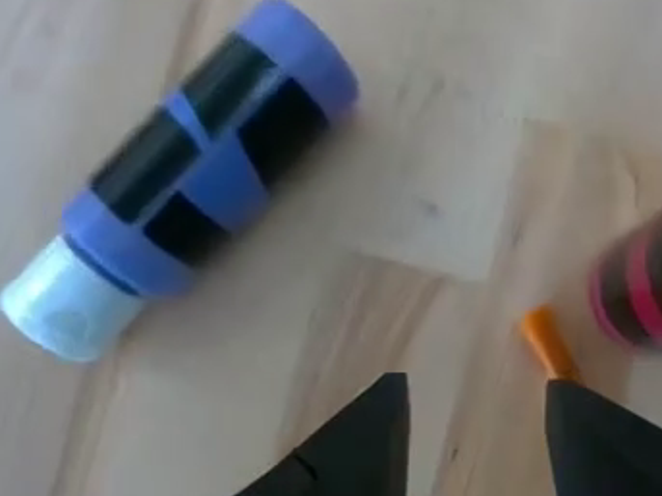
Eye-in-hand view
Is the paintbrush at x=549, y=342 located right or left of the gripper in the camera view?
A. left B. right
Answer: B. right
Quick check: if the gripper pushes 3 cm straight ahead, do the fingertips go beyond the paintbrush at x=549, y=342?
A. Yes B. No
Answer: B. No
